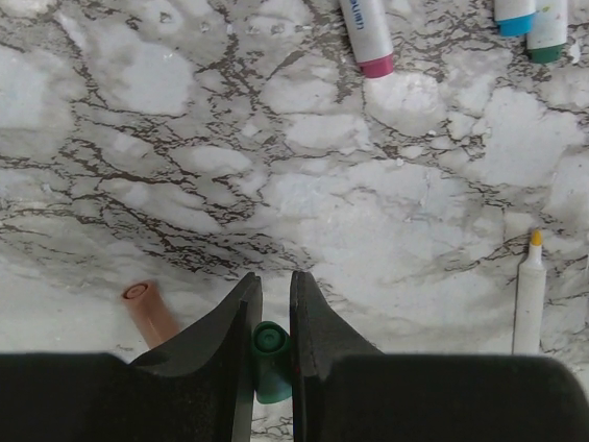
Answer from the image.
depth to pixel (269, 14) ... 13.0 cm
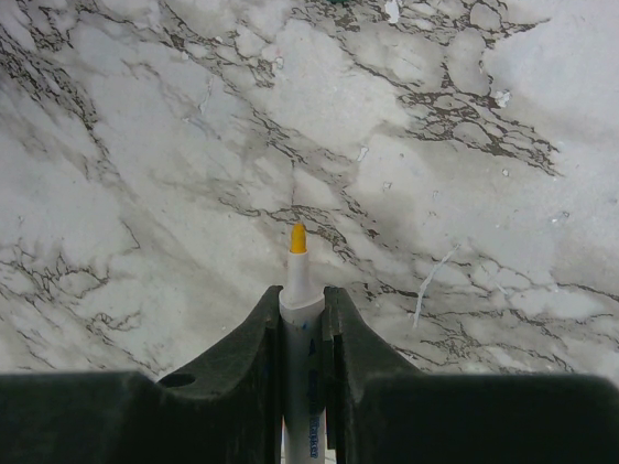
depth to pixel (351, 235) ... 19.4 cm
